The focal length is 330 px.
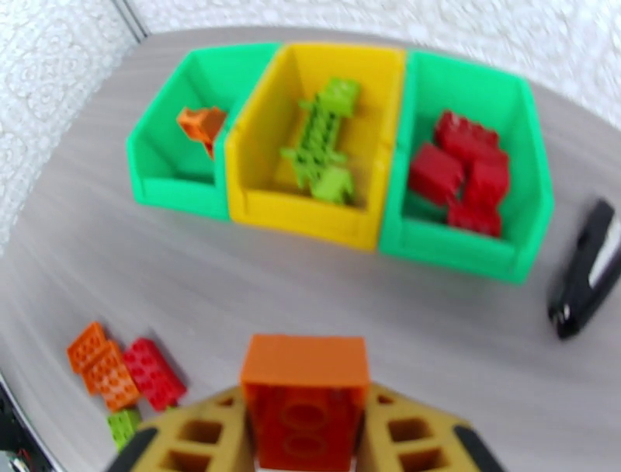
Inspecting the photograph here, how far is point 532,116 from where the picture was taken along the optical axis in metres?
0.199

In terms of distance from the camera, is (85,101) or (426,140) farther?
(85,101)

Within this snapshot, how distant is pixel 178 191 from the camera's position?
0.898 feet

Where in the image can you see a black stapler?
(586, 268)

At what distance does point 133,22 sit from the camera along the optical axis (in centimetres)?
51.0

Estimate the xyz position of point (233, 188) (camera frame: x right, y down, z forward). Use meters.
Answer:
(-0.058, -0.039, 0.248)

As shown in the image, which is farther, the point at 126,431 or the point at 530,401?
the point at 126,431

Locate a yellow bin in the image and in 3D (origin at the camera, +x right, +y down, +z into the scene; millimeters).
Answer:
(300, 205), at (-6, -24, 239)

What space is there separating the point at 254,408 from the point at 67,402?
0.358 m

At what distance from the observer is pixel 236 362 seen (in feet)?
0.820

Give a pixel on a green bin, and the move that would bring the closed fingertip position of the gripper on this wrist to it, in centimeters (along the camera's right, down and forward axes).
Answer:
(466, 248), offset (11.0, -4.2, 11.9)

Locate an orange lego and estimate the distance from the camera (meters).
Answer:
(305, 396), 0.071 meters

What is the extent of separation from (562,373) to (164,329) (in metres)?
0.365

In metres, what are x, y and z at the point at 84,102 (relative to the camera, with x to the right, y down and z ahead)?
(-0.487, -0.297, 0.520)

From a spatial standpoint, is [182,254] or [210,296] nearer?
[210,296]

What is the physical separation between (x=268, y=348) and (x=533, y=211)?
0.205m

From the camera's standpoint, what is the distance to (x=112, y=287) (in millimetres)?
300

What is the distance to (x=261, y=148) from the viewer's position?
0.887ft

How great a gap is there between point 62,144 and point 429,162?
59.3cm

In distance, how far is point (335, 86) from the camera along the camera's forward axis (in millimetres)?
283

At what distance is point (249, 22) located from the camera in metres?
0.473
